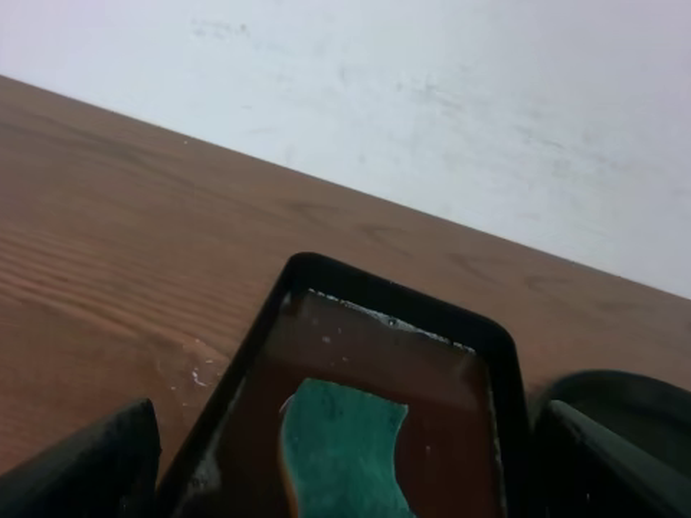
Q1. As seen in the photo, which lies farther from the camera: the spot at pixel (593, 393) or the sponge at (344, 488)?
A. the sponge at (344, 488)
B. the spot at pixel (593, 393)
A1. B

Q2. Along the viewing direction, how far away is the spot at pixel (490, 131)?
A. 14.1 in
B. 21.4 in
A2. B

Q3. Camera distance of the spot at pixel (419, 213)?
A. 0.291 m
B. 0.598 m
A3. B

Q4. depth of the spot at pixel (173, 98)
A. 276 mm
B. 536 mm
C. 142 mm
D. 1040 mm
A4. B

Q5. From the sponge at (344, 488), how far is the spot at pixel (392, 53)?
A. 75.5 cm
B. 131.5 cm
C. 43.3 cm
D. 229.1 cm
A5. C

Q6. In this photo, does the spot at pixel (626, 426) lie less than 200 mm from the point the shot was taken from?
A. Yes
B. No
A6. B

